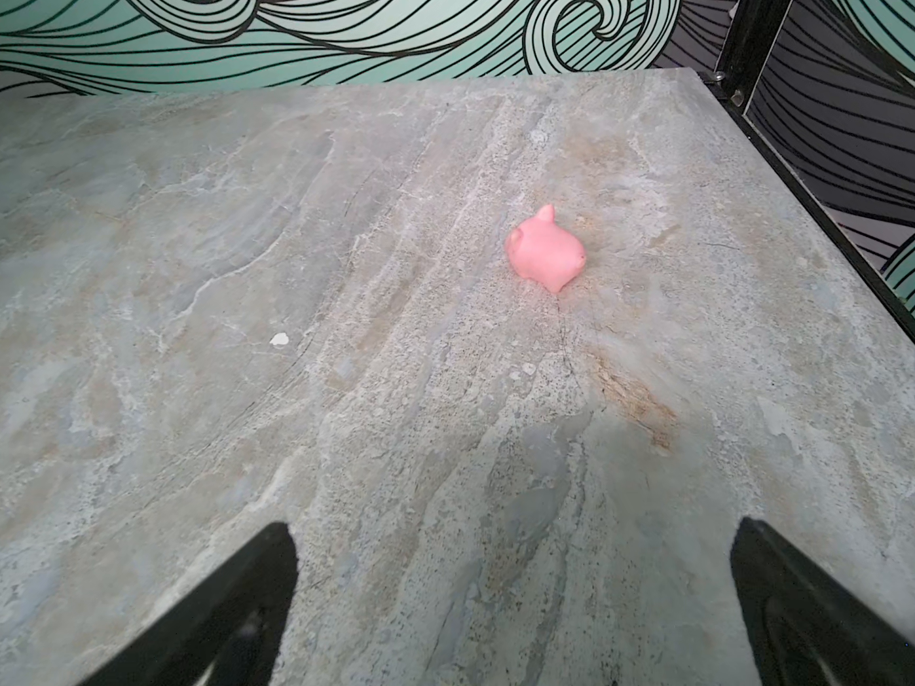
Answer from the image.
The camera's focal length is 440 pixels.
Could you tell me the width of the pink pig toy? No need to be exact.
The physical width of the pink pig toy comes out to 0.03 meters.

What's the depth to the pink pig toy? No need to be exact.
The camera's distance to the pink pig toy comes out to 0.22 meters.

